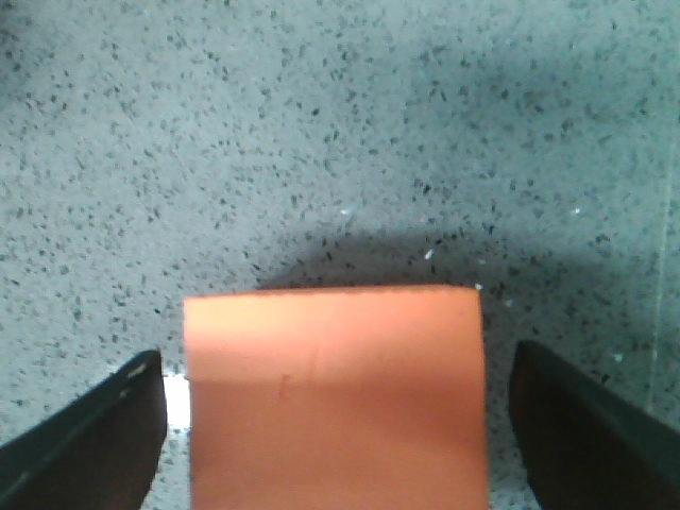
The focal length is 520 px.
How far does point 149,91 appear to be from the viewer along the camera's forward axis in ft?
0.561

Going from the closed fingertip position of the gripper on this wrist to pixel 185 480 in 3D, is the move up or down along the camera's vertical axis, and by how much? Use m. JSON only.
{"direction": "down", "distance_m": 0.041}

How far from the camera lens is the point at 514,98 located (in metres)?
0.162

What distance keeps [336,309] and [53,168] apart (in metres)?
0.121

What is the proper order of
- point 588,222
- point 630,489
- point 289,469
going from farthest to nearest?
1. point 588,222
2. point 289,469
3. point 630,489

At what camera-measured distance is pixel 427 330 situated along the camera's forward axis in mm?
101

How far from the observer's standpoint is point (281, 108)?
6.59 inches

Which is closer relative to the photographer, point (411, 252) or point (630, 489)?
point (630, 489)

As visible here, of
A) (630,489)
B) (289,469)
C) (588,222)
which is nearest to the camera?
(630,489)

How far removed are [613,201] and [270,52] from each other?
116mm

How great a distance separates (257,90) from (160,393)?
3.95 inches

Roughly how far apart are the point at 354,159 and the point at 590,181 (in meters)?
0.072

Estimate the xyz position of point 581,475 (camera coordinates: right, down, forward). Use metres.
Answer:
(0.040, 0.038, 0.087)

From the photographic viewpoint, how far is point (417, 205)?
0.531 ft

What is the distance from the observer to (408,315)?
102mm

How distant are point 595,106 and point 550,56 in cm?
2.0

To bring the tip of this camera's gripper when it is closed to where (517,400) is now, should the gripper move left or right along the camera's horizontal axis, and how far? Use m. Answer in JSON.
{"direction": "right", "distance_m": 0.035}

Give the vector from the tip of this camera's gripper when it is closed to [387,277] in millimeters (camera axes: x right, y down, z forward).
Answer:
(13, -21, 44)

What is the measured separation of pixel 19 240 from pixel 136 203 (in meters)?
0.040

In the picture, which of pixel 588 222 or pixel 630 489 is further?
pixel 588 222

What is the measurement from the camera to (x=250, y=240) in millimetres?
165

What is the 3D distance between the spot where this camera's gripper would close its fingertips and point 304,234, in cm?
6.0

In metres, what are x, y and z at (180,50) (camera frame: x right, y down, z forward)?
(-0.051, -0.062, 0.171)

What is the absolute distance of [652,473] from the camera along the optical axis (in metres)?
0.068

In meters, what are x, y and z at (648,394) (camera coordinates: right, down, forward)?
(0.091, 0.044, 0.154)

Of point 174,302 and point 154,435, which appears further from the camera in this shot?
point 174,302

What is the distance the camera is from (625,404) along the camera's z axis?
0.287 feet
